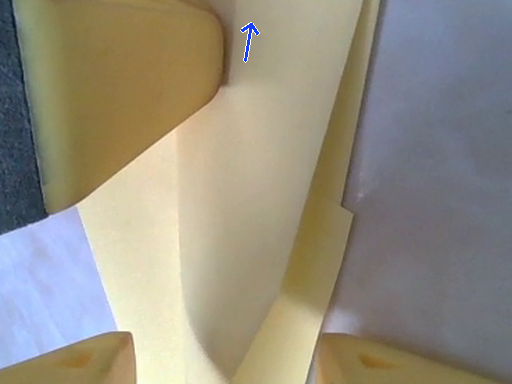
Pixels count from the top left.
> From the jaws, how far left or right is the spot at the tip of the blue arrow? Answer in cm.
About 0.4 cm right, I think.
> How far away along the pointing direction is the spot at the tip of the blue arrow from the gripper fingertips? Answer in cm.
The spot at the tip of the blue arrow is 2.6 cm ahead.
